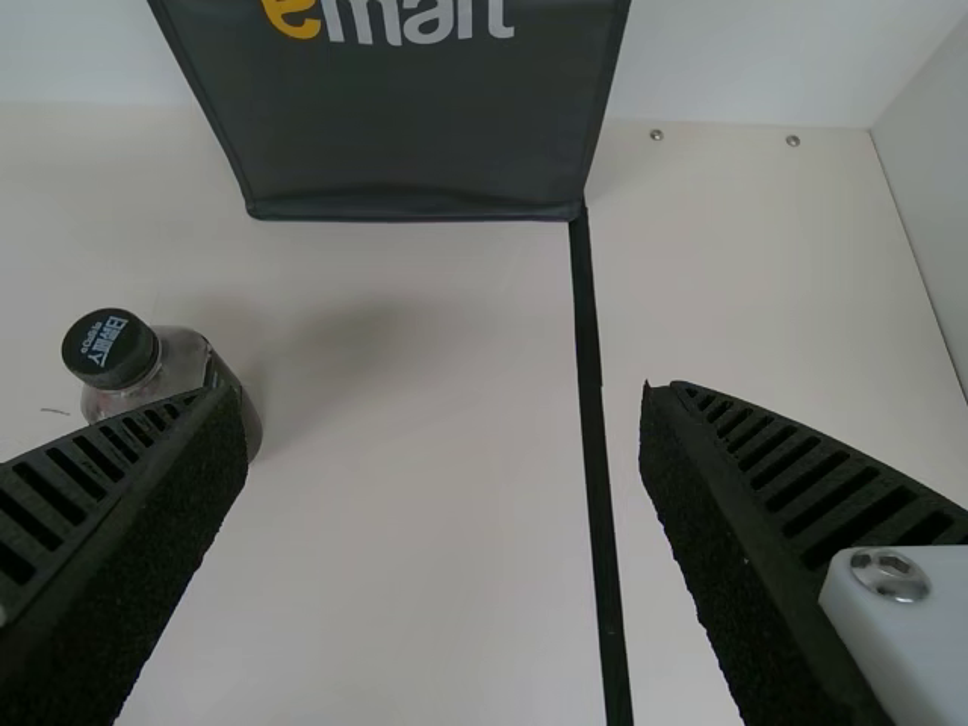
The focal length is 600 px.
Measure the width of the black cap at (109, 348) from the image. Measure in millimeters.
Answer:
That'd be about 43mm.
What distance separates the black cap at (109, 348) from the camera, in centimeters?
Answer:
Its depth is about 29.1cm.
